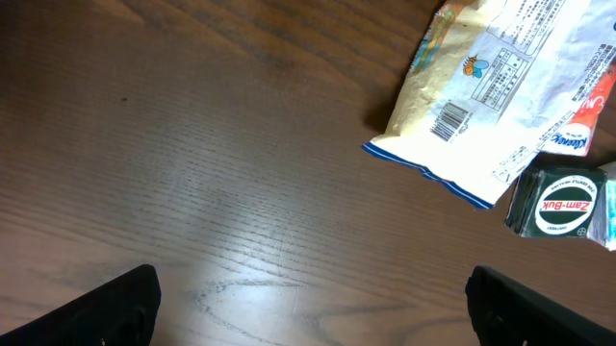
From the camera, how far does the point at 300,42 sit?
22.7 cm

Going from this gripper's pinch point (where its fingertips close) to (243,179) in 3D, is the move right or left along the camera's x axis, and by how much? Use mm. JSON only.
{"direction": "left", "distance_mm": 54}

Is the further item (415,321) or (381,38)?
(415,321)

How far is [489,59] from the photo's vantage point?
20.9 cm

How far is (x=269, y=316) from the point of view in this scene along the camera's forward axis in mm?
299

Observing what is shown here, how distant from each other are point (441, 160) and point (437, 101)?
41 mm

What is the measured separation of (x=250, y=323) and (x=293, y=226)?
110mm

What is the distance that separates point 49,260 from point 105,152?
0.112 meters

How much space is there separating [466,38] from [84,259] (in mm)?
347

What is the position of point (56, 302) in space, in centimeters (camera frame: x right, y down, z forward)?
(-22.4, 11.3, 27.2)

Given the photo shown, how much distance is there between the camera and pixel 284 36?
225 mm

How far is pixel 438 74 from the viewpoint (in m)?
0.216

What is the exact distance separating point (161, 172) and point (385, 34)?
0.665 feet

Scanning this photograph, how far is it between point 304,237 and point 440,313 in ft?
0.555

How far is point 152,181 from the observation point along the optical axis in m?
0.248

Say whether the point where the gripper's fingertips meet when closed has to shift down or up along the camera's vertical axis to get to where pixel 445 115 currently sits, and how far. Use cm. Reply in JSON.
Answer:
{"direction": "up", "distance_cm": 7.4}

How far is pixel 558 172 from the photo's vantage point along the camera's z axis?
25.3 cm

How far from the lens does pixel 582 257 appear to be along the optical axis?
314 millimetres

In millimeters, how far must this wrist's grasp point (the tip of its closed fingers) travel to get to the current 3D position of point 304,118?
168

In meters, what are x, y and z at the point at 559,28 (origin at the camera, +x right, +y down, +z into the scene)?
(0.157, -0.092, 0.196)

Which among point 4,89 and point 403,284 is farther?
point 403,284

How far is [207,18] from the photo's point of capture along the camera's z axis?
21.7 cm

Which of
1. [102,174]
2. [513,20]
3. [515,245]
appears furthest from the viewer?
[515,245]

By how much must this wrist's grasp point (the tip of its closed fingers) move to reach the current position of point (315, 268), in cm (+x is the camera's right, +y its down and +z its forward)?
(0.5, 5.4, 19.2)

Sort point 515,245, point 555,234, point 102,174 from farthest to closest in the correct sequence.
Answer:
1. point 515,245
2. point 555,234
3. point 102,174

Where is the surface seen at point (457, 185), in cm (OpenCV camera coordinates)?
(11.5, 1.0, 24.4)

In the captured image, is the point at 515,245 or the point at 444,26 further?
the point at 515,245
